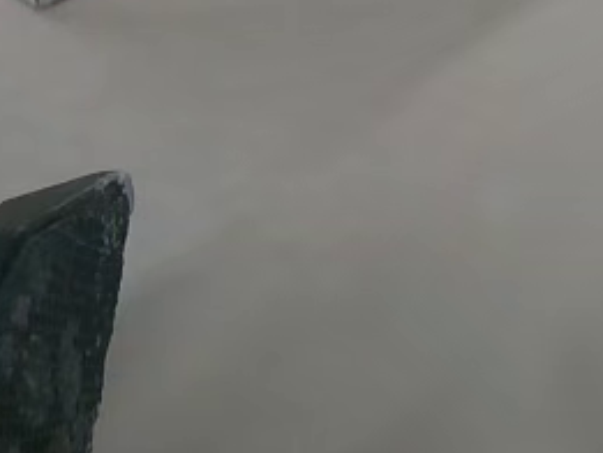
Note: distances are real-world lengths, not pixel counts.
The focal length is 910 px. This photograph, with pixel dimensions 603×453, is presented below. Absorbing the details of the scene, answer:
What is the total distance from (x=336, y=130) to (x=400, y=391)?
0.180 ft

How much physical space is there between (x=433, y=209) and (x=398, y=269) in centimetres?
1.5

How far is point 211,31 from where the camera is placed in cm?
18.2

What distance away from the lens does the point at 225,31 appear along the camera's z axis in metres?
0.183

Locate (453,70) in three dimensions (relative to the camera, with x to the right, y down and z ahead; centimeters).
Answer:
(3.1, -3.2, 18.3)

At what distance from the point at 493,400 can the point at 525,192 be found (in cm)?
4.5

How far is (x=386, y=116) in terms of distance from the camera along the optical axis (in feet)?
0.568

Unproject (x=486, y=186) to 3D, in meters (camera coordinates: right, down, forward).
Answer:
(0.034, -0.007, 0.164)

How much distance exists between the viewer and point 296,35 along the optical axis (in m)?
0.184

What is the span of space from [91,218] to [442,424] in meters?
0.065

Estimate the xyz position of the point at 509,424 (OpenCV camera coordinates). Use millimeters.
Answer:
(30, 28, 132)

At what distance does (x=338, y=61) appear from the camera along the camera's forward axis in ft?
0.593

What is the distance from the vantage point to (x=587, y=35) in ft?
0.638

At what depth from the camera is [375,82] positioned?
17.9 centimetres

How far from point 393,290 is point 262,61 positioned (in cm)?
5.7

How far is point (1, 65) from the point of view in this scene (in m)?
0.169

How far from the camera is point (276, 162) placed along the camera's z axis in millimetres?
163
